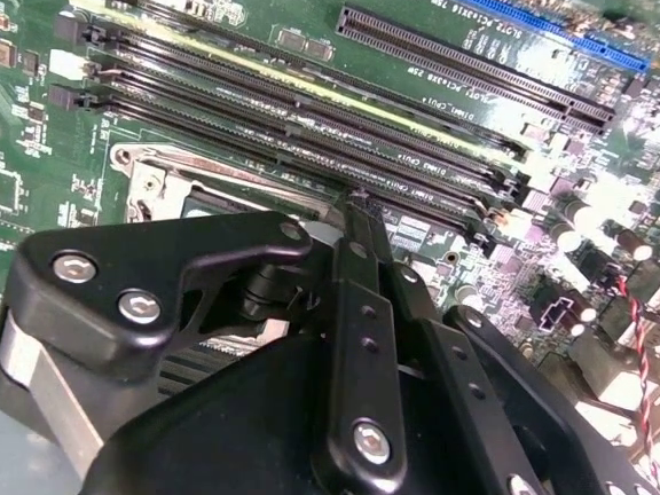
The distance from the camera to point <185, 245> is 0.092 meters.
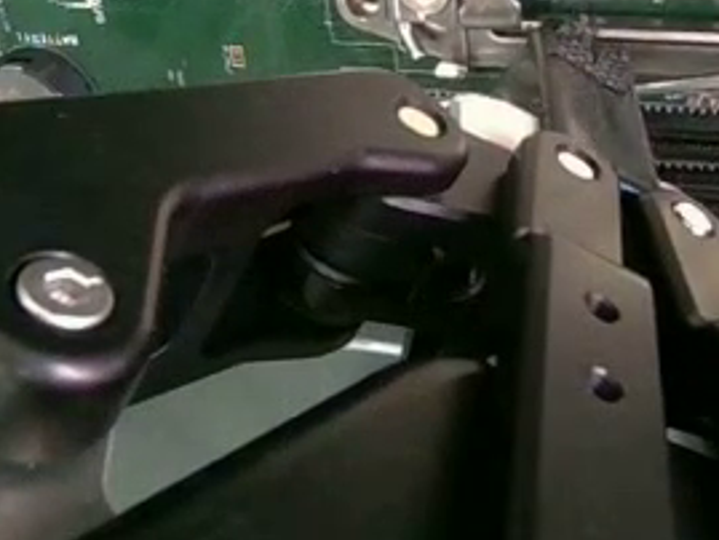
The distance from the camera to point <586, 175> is 0.119 meters.
